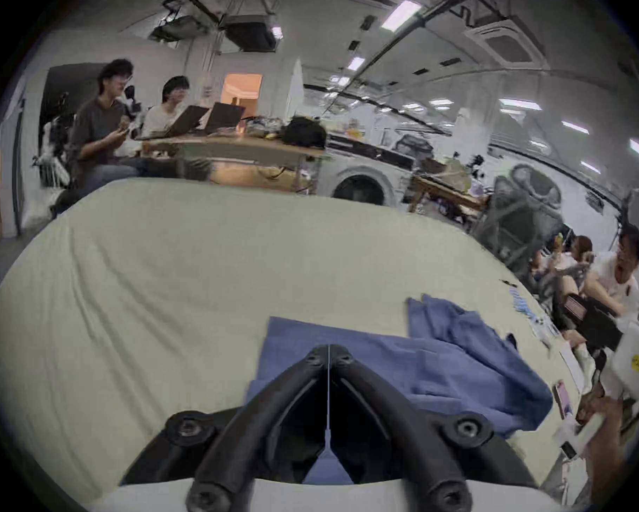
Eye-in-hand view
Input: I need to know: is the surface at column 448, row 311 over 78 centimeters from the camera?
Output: no
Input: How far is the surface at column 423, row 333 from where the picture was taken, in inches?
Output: Roughly 11.6 inches from the viewpoint.
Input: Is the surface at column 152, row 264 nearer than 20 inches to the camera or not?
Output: yes
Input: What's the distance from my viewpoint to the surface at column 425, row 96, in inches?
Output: 214.4 inches or so.
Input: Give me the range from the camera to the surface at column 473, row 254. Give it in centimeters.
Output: Approximately 70.3 centimeters.
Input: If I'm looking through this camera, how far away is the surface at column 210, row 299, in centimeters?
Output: 27.6 centimeters.
